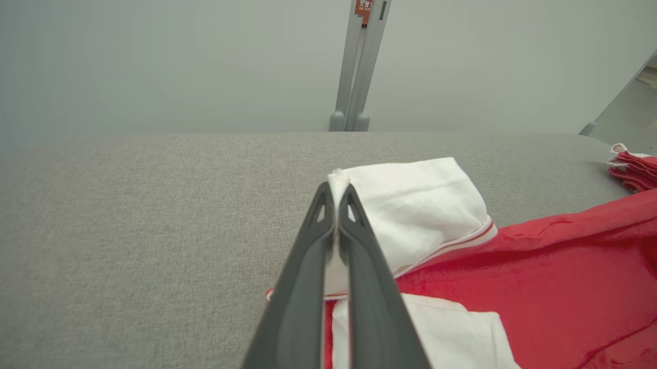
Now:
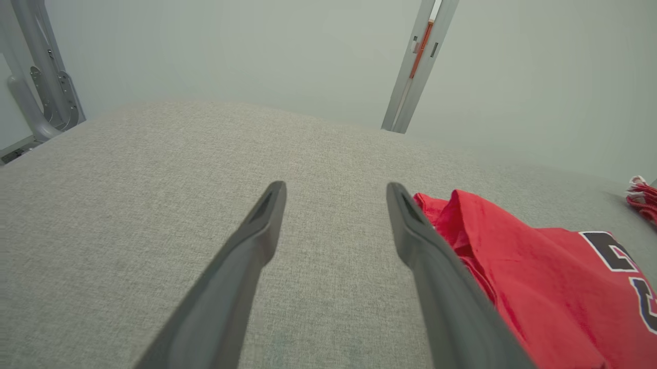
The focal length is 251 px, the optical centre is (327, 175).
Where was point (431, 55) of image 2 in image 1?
[380, 17]
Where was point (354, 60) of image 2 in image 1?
[289, 37]
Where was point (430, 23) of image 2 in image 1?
out of view
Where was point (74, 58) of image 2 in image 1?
out of view
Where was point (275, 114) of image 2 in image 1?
[196, 153]
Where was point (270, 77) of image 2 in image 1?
[184, 74]
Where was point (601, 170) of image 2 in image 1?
[555, 114]
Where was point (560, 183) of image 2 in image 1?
[545, 167]
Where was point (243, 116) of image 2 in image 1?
[147, 174]
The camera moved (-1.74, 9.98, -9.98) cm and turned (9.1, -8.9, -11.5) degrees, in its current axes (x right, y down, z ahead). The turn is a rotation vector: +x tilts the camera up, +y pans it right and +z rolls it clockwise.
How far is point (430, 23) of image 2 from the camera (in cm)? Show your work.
In image 1: out of view, so can't triangulate
Estimated depth ≈ 60.1 cm
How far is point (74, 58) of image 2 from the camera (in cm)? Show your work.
In image 1: out of view, so can't triangulate
Estimated depth ≈ 68.3 cm
